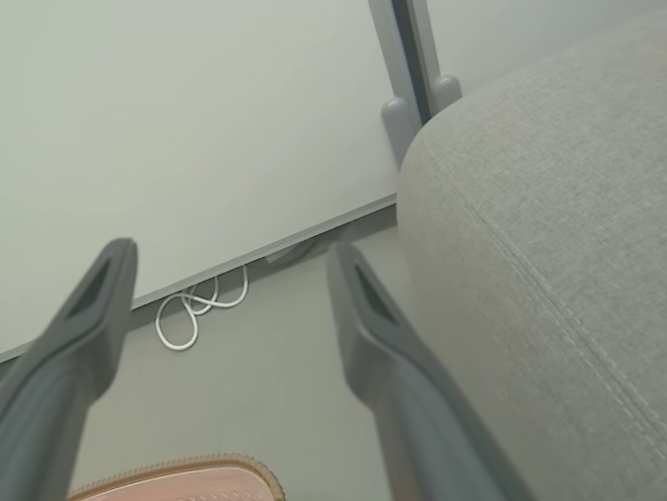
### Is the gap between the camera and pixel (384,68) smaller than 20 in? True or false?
false

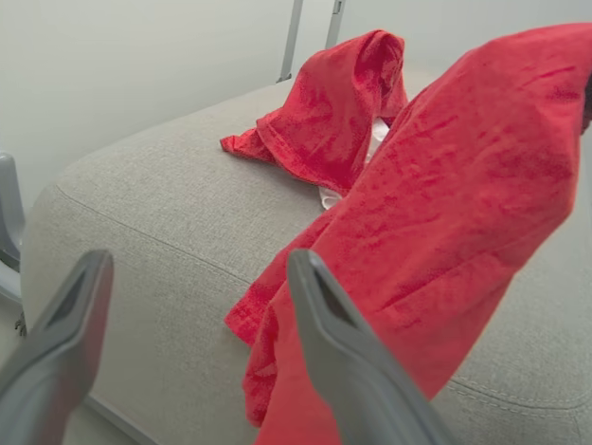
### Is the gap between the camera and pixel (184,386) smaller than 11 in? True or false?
false

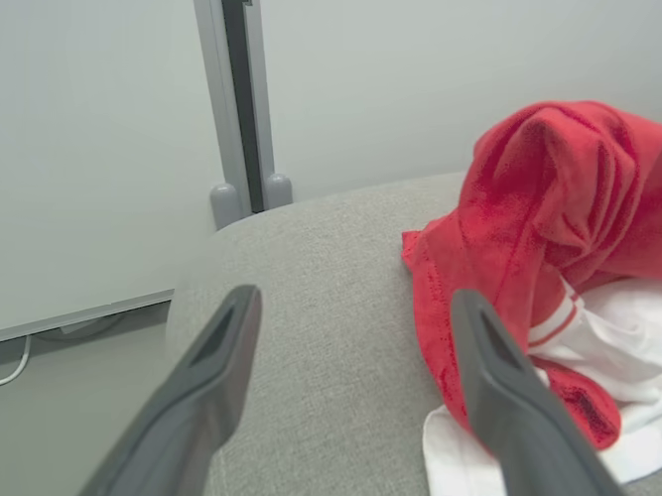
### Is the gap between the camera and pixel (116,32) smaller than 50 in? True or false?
true

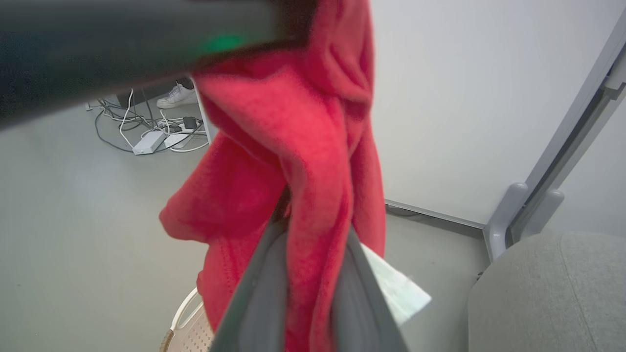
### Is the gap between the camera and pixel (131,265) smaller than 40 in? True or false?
true

